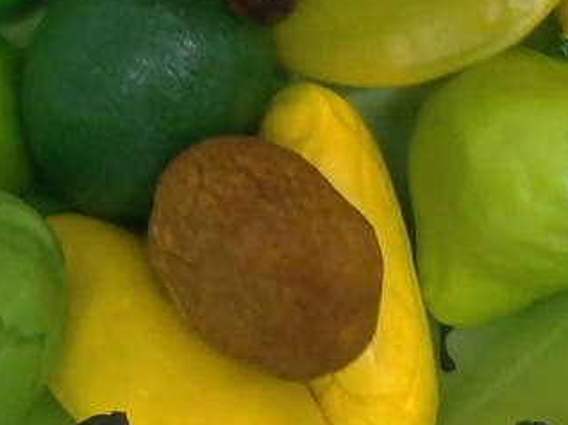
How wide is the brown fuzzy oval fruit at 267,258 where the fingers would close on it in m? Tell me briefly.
0.067m, roughly.
